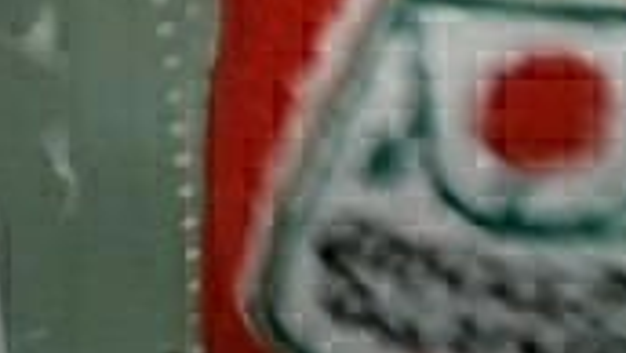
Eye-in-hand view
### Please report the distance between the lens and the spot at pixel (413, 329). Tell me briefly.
Depth: 5.5 in.

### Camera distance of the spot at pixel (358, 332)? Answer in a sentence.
The spot at pixel (358, 332) sits about 5.5 in away.

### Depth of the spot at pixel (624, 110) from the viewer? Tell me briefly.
Looks like 5.3 in.

